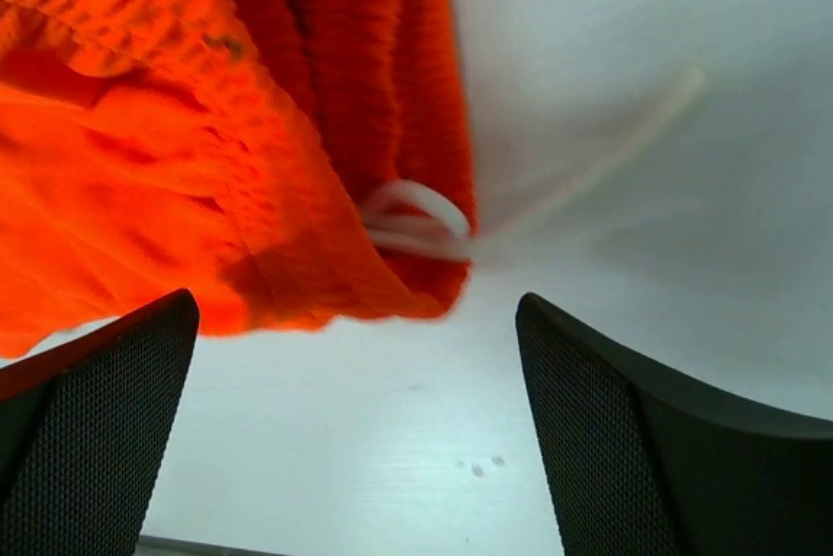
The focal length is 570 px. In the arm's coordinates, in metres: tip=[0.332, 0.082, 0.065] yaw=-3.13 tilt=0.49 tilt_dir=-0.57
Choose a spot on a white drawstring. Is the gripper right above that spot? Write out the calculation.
White drawstring: pixel (438, 232)
Where the gripper would land: (377, 269)
Gap right in the picture ≈ 0.005 m
Gap up in the picture ≈ -0.011 m (measured in the arm's xy plane; from this camera angle, the point appears above the landing spot)
Picture right, in the arm's axes = (cos(yaw), sin(yaw)) = (cos(-3.13), sin(-3.13)) = (-1.000, -0.012)
Picture up, in the arm's axes = (-sin(yaw), cos(yaw)) = (0.012, -1.000)
Move = gap right × picture right + gap up × picture up = 0.005 × (-1.000, -0.012) + (-0.011) × (0.012, -1.000) = (-0.005, 0.011) m
New position = tip + move = (0.332, 0.082) + (-0.005, 0.011) = (0.327, 0.093) m
Length of the move = √((-0.005)² + 0.011²) = 0.012 m
Lined up (within 0.02 m)? 0.012 < 0.02, so yes
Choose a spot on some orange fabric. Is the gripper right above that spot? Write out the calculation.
Orange fabric: pixel (260, 5)
Where the gripper would land: (377, 269)
Gap right in the picture ≈ -0.047 m
Gap up in the picture ≈ 0.061 m
Picture right, in the arm's axes = (cos(yaw), sin(yaw)) = (cos(-3.13), sin(-3.13)) = (-1.000, -0.012)
Picture up, in the arm's axes = (-sin(yaw), cos(yaw)) = (0.012, -1.000)
Move = gap right × picture right + gap up × picture up = -0.047 × (-1.000, -0.012) + 0.061 × (0.012, -1.000) = (0.048, -0.060) m
New position = tip + move = (0.332, 0.082) + (0.048, -0.060) = (0.380, 0.022) m
Length of the move = √(0.048² + (-0.060)²) = 0.077 m
Lined up (within 0.02 m)? 0.077 ≥ 0.02, so no
